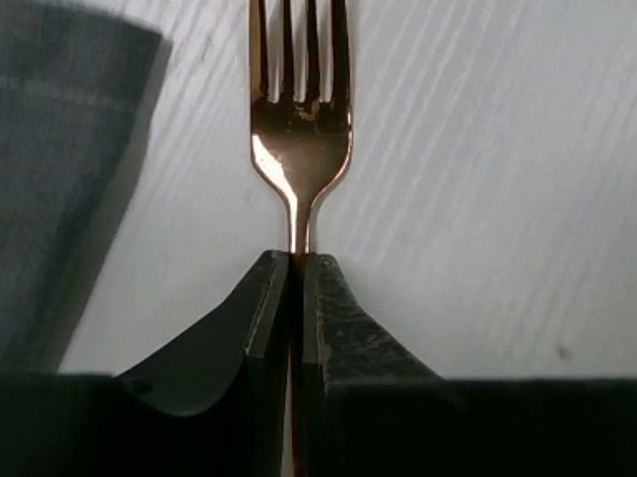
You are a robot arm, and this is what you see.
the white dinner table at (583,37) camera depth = 147 mm
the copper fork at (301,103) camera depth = 147 mm
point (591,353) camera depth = 151 mm
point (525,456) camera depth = 32 mm
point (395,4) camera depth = 148 mm
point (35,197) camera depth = 143 mm
